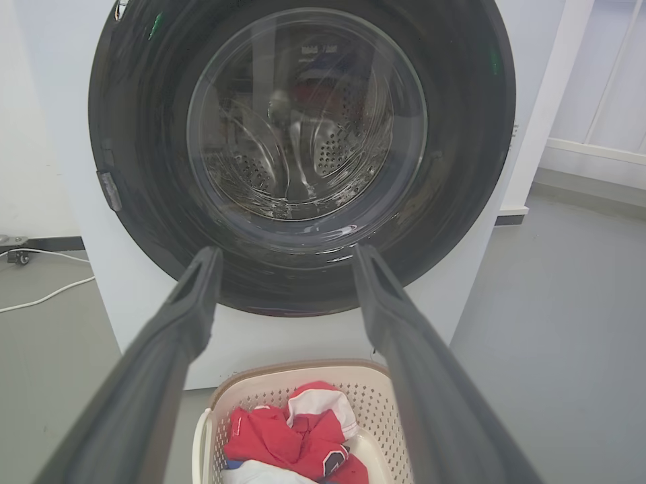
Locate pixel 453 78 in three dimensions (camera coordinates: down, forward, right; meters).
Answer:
(-0.186, 0.378, 0.148)

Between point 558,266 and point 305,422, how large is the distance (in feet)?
3.303

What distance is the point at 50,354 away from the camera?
2.258ft

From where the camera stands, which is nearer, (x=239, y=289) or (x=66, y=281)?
(x=239, y=289)

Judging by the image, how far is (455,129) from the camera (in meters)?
0.411

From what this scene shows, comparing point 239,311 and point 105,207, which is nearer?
point 105,207

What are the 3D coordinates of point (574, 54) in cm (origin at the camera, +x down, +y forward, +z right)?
(-60.5, 106.2, 80.8)

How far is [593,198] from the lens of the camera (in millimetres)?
1555

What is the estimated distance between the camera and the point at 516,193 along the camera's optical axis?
4.230 feet

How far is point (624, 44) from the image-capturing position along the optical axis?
1402mm

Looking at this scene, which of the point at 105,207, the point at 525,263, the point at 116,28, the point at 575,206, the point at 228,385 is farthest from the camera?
the point at 575,206

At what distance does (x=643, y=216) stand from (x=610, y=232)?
324 millimetres

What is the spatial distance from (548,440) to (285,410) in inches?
18.78

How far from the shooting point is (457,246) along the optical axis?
0.543m

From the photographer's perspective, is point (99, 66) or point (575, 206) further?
point (575, 206)

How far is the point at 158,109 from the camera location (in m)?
0.348

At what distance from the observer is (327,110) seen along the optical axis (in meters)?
0.432

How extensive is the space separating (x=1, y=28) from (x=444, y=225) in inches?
42.17

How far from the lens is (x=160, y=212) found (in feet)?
1.291

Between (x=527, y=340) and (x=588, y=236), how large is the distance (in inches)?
29.43

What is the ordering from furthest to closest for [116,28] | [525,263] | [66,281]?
[525,263], [66,281], [116,28]

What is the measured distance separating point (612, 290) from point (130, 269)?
125.9 cm

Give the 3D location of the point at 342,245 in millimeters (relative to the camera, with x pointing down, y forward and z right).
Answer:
(5, 503, 28)
